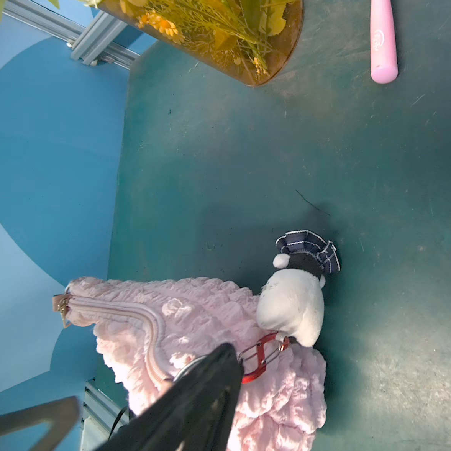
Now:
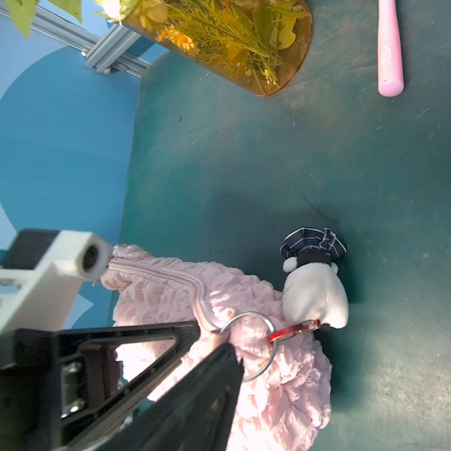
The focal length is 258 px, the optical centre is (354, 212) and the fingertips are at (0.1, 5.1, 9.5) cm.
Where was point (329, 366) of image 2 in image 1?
[322, 363]
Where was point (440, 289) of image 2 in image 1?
[436, 283]
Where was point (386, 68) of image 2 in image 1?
[378, 53]
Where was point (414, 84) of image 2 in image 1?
[409, 69]
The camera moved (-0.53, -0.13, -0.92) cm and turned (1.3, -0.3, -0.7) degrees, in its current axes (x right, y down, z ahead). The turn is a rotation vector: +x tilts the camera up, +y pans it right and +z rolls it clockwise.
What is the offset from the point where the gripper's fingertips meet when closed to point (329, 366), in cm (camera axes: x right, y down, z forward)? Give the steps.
Match in image 1: (322, 363)
Lens distortion: small
Without the rotation = (322, 363) rotated by (-1.3, 0.3, 0.7) degrees = (321, 370)
Shift in x = 321 − 329 = -8 px, too small to triangulate
Depth by eye ≈ 25.1 cm
Right of the camera ≈ -2.4 cm
Down from the camera ≈ 14.0 cm
Offset = (right, down, depth) − fingertips = (-2.4, 14.0, 25.1) − (0.1, 5.1, 9.5) = (-2.5, 8.9, 15.6) cm
Between the fingers? no
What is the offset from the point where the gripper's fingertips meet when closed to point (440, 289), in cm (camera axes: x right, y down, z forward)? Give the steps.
Match in image 1: (436, 283)
Lens distortion: small
Without the rotation = (436, 283) rotated by (-1.3, 0.3, 0.7) degrees = (437, 290)
Shift in x = 437 − 440 = -3 px, too small to triangulate
Depth by eye ≈ 22.4 cm
Right of the camera ≈ 7.4 cm
Down from the camera ≈ 6.2 cm
Offset = (right, down, depth) − fingertips = (7.4, 6.2, 22.4) − (0.1, 5.1, 9.5) = (7.3, 1.1, 12.9) cm
Between the fingers? no
